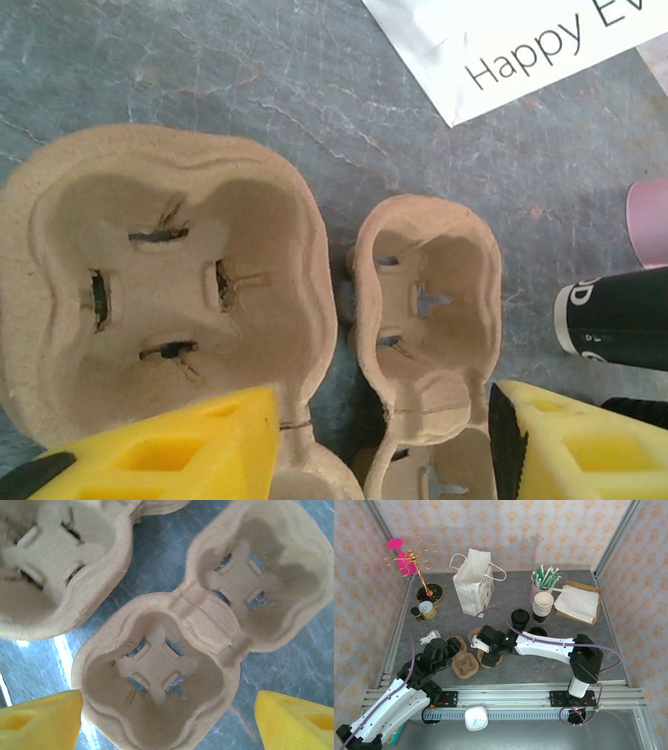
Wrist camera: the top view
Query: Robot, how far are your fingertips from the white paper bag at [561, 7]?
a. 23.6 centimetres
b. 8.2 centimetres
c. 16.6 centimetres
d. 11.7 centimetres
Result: a
